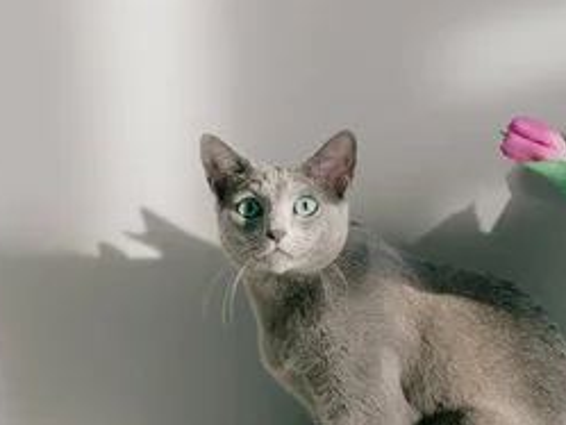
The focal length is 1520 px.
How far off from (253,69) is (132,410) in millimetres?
406

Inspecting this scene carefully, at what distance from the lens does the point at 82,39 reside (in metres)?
1.76

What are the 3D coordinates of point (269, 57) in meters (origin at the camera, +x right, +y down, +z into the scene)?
(-0.02, -0.18, 1.73)

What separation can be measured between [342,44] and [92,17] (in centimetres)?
29

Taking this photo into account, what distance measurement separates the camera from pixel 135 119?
1.75 metres

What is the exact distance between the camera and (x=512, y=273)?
5.50 feet

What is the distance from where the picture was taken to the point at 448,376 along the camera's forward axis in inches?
60.6

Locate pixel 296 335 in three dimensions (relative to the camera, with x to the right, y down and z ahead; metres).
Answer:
(0.01, 0.12, 1.52)

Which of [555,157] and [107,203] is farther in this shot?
[107,203]

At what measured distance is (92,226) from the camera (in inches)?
68.5

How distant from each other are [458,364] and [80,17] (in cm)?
60

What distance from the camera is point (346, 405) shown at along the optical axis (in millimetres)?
1501

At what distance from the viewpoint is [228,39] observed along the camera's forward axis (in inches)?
68.6

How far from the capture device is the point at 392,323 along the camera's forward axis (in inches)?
60.6

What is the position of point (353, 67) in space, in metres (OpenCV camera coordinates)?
(0.08, -0.16, 1.72)

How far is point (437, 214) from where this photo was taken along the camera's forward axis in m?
1.69

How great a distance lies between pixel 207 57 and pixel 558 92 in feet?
1.31

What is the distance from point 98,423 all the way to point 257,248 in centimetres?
35

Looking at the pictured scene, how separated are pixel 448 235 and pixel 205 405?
33 centimetres
